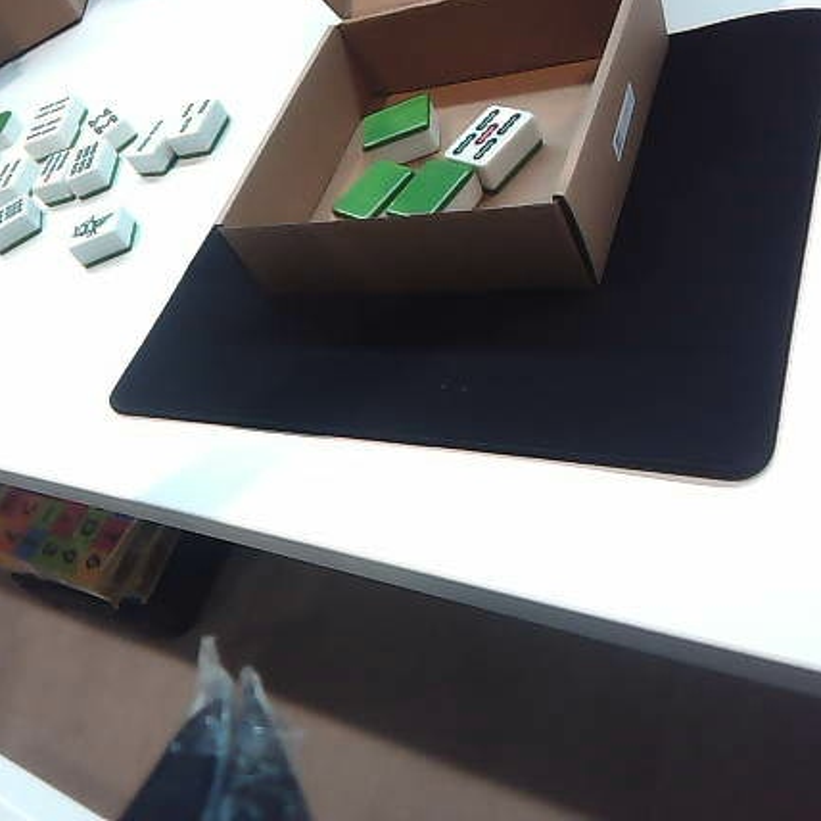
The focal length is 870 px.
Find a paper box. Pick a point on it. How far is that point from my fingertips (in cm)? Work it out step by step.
Where the fingertips would meet: at (232, 697), depth ≈ 9.6 cm
Paper box: at (522, 4), depth ≈ 51.5 cm
Ahead = object depth − fingertip depth = 51.5 − 9.6 = 41.9 cm
Right of the fingertips ≈ 13.2 cm
Down from the fingertips ≈ -24.5 cm
Distance = √(ahead² + right² + down²) = √(41.9² + 13.2² + (-24.5)²) = 50.3 cm
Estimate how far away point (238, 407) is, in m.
0.47
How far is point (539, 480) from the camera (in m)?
0.36
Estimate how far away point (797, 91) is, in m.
0.43
